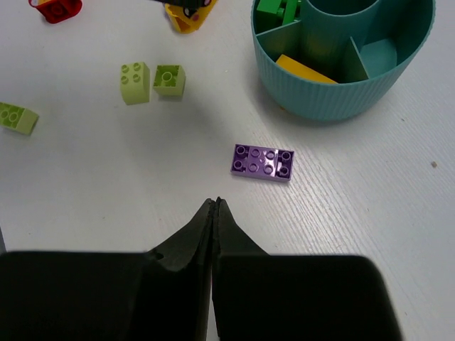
Cropping away the upper part of the picture bit by bit, which of the yellow block at (291, 65) or the purple lego at (258, 163) is the last to remain?
The purple lego.
Which direction, left or right, do you sweep the yellow block at (291, 65) to get it closer to the gripper, as the camera sees it?
Left.
